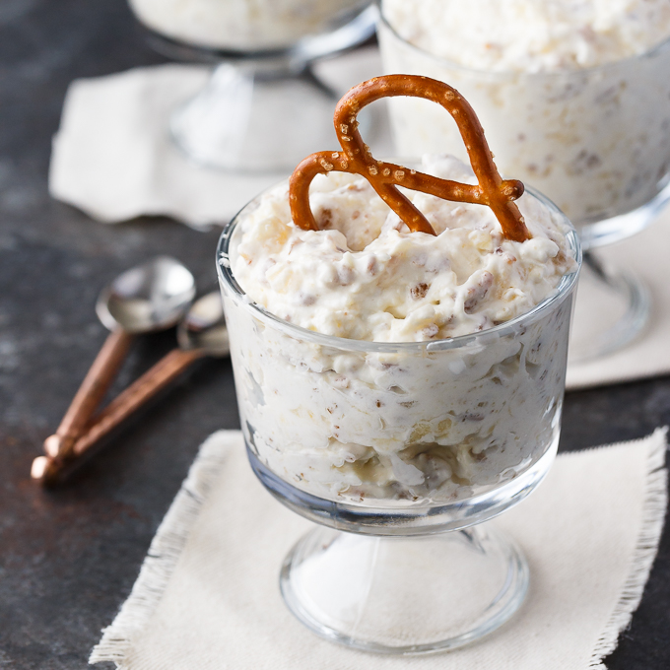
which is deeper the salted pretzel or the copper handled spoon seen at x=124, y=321 The copper handled spoon is further.
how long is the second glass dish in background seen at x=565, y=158 My estimate is 11.7cm.
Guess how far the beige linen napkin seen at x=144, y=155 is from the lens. Around 59.2cm.
